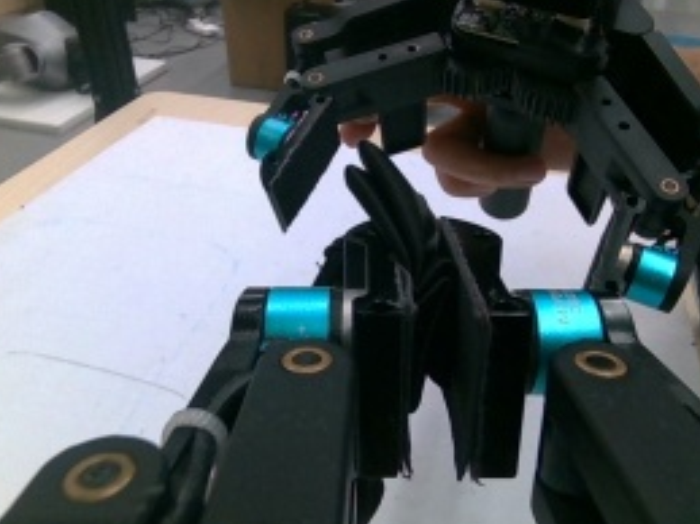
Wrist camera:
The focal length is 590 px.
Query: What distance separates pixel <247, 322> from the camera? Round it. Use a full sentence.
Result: The estimated depth of pixel <247, 322> from the camera is 9 centimetres.
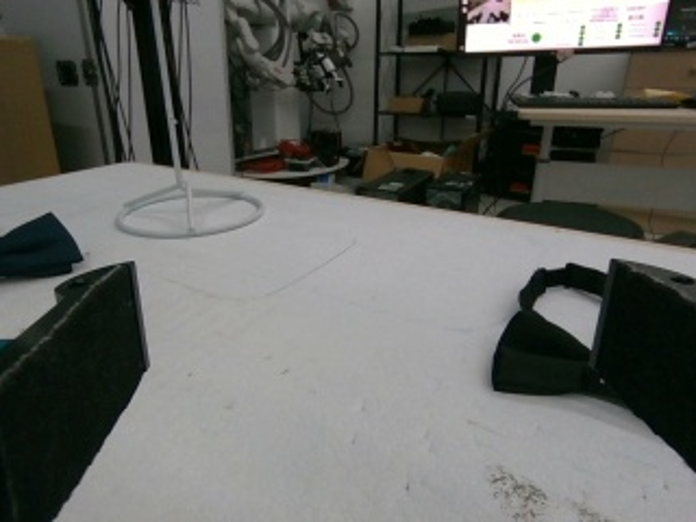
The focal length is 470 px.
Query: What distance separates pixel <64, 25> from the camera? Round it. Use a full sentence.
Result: The estimated depth of pixel <64, 25> from the camera is 170 centimetres.
